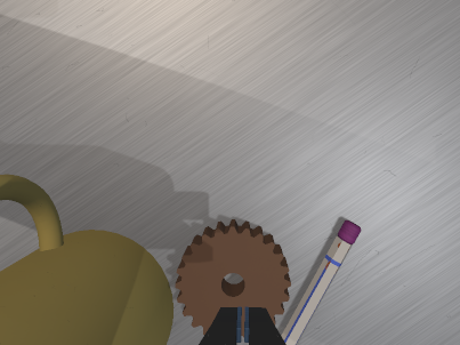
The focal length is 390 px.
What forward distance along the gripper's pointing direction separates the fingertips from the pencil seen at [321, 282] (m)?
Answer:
The pencil seen at [321, 282] is 0.051 m ahead.
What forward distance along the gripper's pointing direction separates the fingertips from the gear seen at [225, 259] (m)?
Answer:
The gear seen at [225, 259] is 0.045 m ahead.
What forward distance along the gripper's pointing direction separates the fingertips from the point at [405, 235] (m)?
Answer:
The point at [405, 235] is 0.060 m ahead.
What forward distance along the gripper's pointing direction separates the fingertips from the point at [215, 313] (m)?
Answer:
The point at [215, 313] is 0.045 m ahead.
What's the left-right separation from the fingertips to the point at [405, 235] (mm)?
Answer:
Should be 84 mm to the right.
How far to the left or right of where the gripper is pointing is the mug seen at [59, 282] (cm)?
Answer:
6.5 cm to the left, approximately.
